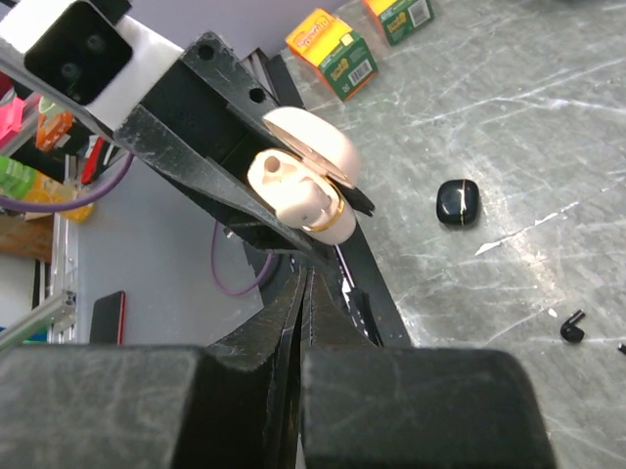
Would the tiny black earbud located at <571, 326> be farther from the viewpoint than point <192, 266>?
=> Nope
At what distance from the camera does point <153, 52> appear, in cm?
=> 20
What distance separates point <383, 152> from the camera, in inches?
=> 20
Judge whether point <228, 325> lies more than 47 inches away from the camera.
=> Nope
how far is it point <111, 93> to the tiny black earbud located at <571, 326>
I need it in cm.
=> 39
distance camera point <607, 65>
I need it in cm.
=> 41
